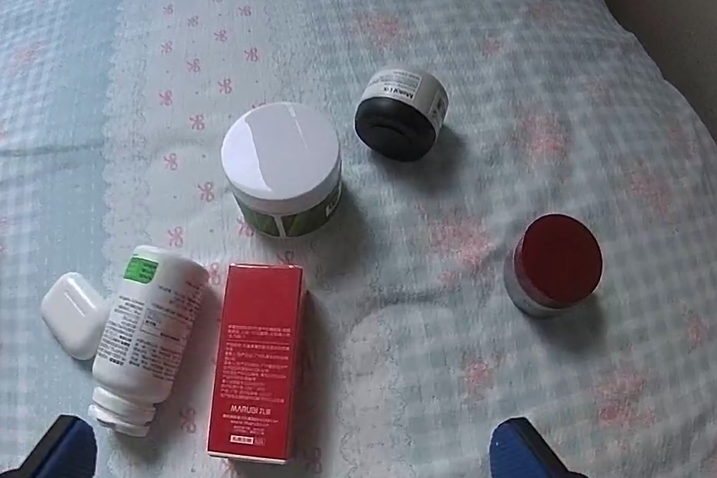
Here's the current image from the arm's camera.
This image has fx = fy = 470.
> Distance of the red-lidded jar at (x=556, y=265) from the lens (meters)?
0.227 m
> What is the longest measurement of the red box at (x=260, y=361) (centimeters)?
10.2 cm
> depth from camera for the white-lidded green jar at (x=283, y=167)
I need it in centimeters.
25.0 cm
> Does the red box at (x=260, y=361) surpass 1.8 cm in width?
yes
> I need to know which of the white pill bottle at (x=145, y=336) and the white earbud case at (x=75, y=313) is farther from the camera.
the white earbud case
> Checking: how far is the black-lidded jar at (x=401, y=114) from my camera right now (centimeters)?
25.8 cm
